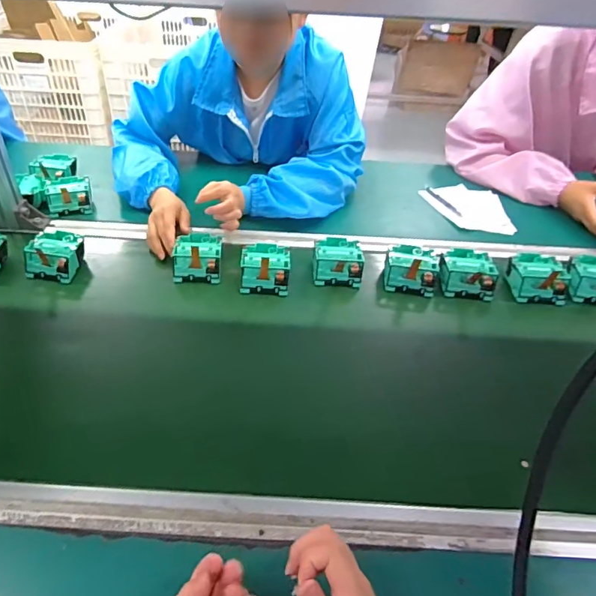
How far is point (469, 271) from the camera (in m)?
0.65
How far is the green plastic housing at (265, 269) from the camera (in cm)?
67.8
